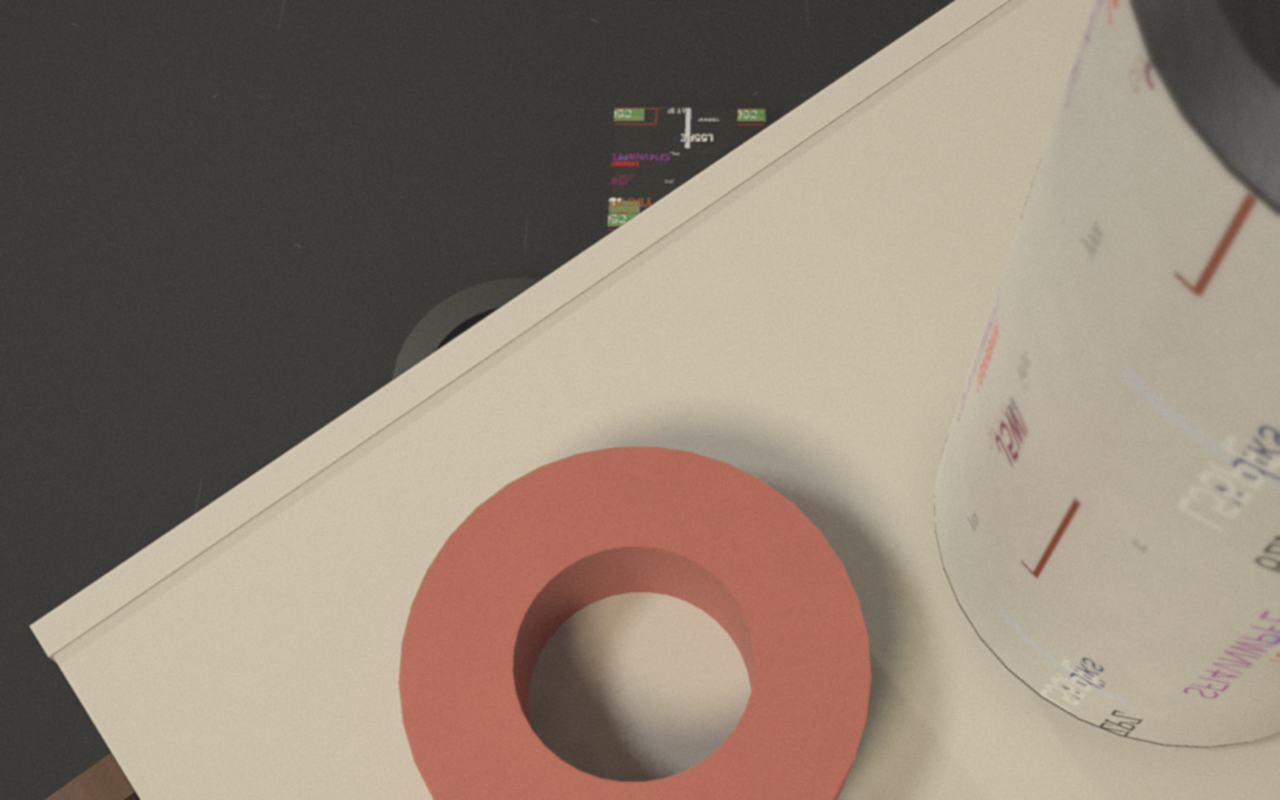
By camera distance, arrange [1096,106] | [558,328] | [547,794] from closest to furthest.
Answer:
[1096,106]
[547,794]
[558,328]

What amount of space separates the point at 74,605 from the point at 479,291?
1.482 ft

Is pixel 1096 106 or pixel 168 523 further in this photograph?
pixel 168 523

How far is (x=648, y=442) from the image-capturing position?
0.23 meters

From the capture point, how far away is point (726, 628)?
21.5cm

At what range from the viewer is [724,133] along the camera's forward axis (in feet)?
2.28

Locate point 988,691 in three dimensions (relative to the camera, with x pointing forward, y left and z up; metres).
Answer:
(0.211, -0.050, -0.041)

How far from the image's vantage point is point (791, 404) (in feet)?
0.76

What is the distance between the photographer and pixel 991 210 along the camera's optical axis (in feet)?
0.81

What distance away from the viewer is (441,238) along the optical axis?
70.9cm

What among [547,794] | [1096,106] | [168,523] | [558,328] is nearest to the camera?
[1096,106]

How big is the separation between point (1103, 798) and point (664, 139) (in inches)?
20.59

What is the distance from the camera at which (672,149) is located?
0.69m

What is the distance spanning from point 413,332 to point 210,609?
443mm

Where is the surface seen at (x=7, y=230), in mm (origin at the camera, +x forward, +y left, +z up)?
(722, 307, 82)

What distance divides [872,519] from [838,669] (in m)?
0.04

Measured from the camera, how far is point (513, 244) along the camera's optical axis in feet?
2.32

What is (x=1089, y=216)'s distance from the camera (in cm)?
13.3

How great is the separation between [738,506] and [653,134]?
50.9 centimetres

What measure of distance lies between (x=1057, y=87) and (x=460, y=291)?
437 millimetres

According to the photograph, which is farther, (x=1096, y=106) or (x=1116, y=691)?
(x=1116, y=691)

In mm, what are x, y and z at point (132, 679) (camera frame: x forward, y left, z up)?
(217, 74, -41)

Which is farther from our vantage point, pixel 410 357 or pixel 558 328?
pixel 410 357
